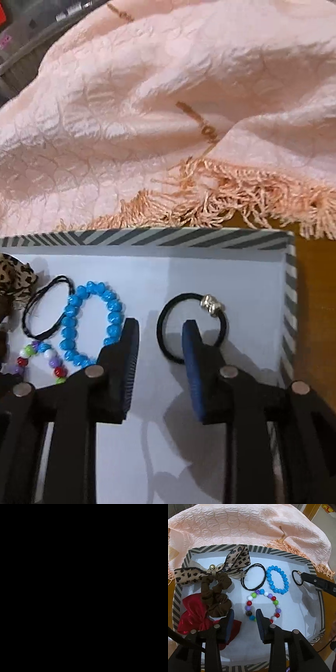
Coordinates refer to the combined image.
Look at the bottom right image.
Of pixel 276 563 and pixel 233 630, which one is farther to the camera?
pixel 276 563

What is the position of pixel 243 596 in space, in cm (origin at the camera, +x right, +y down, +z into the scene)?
(-1.5, 1.6, 14.4)

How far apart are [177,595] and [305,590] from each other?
29.5cm

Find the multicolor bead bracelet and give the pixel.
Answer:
(263, 605)

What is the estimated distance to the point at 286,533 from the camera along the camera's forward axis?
0.22 metres

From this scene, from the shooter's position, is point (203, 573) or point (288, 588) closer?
point (203, 573)

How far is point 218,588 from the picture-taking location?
0.12 metres

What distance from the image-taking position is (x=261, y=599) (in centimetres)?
15.0

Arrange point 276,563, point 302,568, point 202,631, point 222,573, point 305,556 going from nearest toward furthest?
point 202,631 → point 222,573 → point 276,563 → point 302,568 → point 305,556

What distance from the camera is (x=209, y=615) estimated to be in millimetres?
112

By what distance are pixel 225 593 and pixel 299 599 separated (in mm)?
171

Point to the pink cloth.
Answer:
[240,527]

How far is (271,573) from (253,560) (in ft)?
0.17

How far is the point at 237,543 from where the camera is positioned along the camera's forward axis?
0.624ft

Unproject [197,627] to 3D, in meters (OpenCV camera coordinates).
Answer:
(-0.081, 0.060, 0.089)

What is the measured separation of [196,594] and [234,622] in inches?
3.22

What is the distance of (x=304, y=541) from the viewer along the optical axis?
0.20 meters

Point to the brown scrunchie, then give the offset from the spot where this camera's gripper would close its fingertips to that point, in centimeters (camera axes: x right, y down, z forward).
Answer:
(218, 598), offset (-4.3, -2.3, -1.1)

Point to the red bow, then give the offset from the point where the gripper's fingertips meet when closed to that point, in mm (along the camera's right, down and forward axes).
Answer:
[193, 613], offset (-80, 1, -33)

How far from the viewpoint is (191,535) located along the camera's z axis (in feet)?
0.46

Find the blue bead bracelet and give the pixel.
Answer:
[277,580]

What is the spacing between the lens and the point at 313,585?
197 mm
